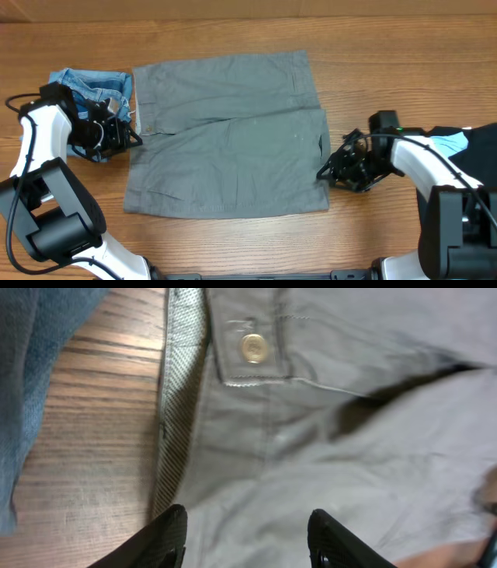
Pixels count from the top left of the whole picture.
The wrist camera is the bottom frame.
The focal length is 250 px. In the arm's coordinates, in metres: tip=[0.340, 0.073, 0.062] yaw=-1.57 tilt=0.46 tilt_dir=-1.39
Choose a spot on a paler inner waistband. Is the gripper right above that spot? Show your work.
Paler inner waistband: at (181, 404)
Going straight down, the gripper lands at: (198, 446)
Error right in the picture ≈ -0.007 m
Error up in the picture ≈ 0.025 m
Picture right, in the arm's axes = (cos(yaw), sin(yaw)) = (cos(-1.57), sin(-1.57)) = (0.001, -1.000)
Picture up, in the arm's axes = (-sin(yaw), cos(yaw)) = (1.000, 0.001)
Move = error right × picture right + error up × picture up = -0.007 × (0.001, -1.000) + 0.025 × (1.000, 0.001) = (0.025, 0.007) m
Target = tip + move = (0.340, 0.073) + (0.025, 0.007) = (0.365, 0.080) m
Length of the move = √(0.025² + 0.007²) = 0.026 m
Lined up (within 0.02 m)? 0.026 ≥ 0.02, so no
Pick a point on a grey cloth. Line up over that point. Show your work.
Grey cloth: at (326, 459)
Going straight down, the gripper lands at: (198, 446)
Error right in the picture ≈ 0.099 m
Error up in the picture ≈ -0.029 m
Picture right, in the arm's axes = (cos(yaw), sin(yaw)) = (cos(-1.57), sin(-1.57)) = (0.001, -1.000)
Picture up, in the arm's axes = (-sin(yaw), cos(yaw)) = (1.000, 0.001)
Move = error right × picture right + error up × picture up = 0.099 × (0.001, -1.000) + (-0.029) × (1.000, 0.001) = (-0.029, -0.099) m
Target = tip + move = (0.340, 0.073) + (-0.029, -0.099) = (0.311, -0.026) m
Length of the move = √((-0.029)² + (-0.099)²) = 0.103 m
Lined up before the move (within 0.02 m)? 0.103 ≥ 0.02, so no
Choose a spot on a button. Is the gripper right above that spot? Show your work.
Button: at (251, 349)
Going straight down, the gripper lands at: (198, 446)
Error right in the picture ≈ 0.036 m
Error up in the picture ≈ 0.055 m
Picture right, in the arm's axes = (cos(yaw), sin(yaw)) = (cos(-1.57), sin(-1.57)) = (0.001, -1.000)
Picture up, in the arm's axes = (-sin(yaw), cos(yaw)) = (1.000, 0.001)
Move = error right × picture right + error up × picture up = 0.036 × (0.001, -1.000) + 0.055 × (1.000, 0.001) = (0.055, -0.036) m
Target = tip + move = (0.340, 0.073) + (0.055, -0.036) = (0.395, 0.037) m
Length of the move = √(0.055² + (-0.036)²) = 0.066 m
Lined up (within 0.02 m)? 0.066 ≥ 0.02, so no
